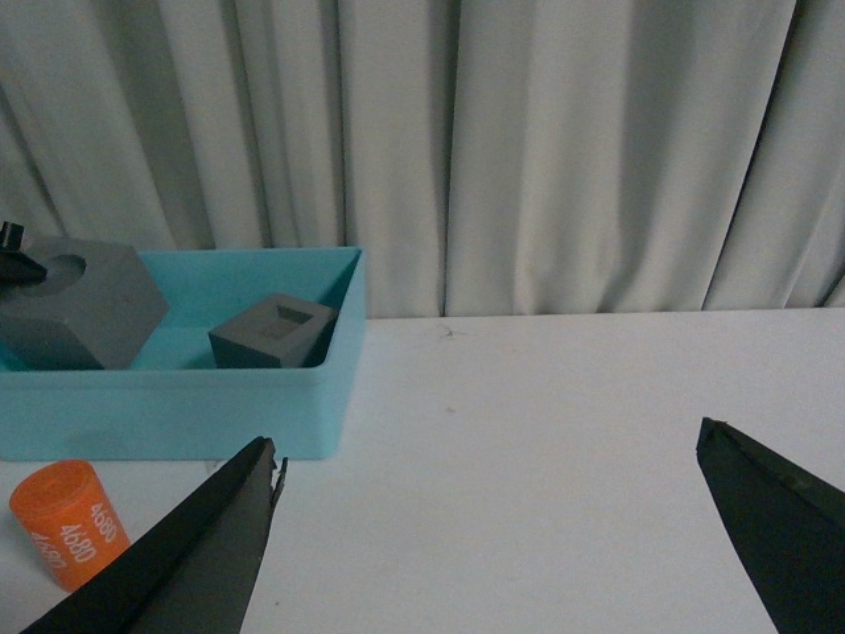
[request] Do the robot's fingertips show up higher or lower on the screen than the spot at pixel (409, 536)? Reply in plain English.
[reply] The robot's fingertips are higher in the frame.
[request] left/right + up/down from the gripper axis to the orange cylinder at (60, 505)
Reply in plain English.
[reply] Go 22.8 centimeters to the left and 18.3 centimeters down.
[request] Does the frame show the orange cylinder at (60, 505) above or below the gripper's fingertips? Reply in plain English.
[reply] The orange cylinder at (60, 505) appears below the gripper's fingertips in the frame.
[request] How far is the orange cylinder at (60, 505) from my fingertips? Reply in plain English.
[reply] Around 32.5 centimeters to the orange cylinder at (60, 505).
